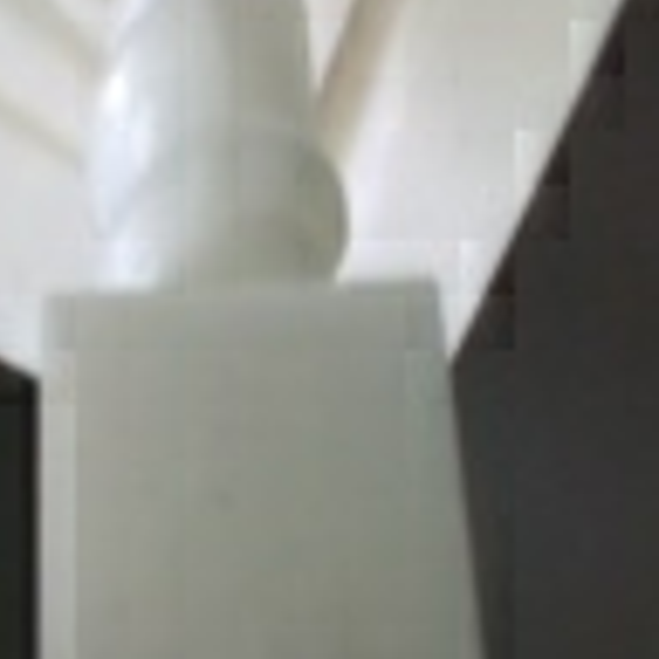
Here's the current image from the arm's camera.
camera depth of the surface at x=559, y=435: 19.8 cm
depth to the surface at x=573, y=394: 19.5 cm
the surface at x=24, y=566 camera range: 19.7 cm
